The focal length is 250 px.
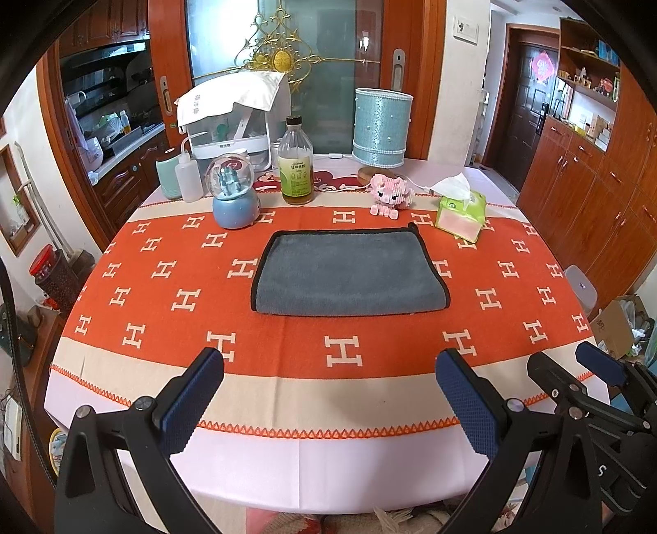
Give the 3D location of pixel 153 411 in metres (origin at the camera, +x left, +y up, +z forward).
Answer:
(0.059, -0.045, 0.062)

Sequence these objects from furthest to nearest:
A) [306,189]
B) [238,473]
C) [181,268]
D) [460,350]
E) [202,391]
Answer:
[306,189] → [181,268] → [460,350] → [238,473] → [202,391]

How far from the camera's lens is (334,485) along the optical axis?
21.1cm

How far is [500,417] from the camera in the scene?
2.33 inches

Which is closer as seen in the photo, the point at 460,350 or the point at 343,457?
the point at 343,457

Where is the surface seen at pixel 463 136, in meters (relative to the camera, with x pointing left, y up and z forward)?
(-0.476, 0.494, 0.684)

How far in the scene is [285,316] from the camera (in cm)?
35.9

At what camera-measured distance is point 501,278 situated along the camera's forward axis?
15.97 inches

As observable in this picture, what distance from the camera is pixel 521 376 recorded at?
278 millimetres

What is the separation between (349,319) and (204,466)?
28.4cm

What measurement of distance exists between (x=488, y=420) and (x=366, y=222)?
18.66 inches

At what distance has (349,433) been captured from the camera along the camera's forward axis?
253 mm

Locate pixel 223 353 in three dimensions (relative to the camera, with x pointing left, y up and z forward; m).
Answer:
(0.142, -0.104, 0.318)

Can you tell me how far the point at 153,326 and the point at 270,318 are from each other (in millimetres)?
204

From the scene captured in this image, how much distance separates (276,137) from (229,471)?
740 millimetres

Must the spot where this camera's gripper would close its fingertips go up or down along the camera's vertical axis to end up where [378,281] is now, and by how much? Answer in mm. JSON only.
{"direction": "up", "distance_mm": 30}

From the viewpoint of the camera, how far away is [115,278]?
0.406 metres

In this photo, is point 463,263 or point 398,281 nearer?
point 398,281

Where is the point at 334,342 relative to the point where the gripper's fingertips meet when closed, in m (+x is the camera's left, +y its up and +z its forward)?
(-0.011, -0.051, 0.203)

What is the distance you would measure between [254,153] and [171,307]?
467 millimetres

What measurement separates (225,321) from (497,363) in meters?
0.415

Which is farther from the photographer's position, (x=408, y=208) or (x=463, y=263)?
(x=408, y=208)

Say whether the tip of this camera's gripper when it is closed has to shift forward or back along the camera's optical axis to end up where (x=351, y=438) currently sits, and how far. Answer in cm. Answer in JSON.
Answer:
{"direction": "forward", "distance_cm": 11.9}

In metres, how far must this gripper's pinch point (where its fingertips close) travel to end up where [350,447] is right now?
0.196

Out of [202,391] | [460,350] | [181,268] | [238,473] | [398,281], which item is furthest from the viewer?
[181,268]

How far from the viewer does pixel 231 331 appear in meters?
0.342

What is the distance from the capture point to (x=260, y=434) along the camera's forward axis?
9.84 inches
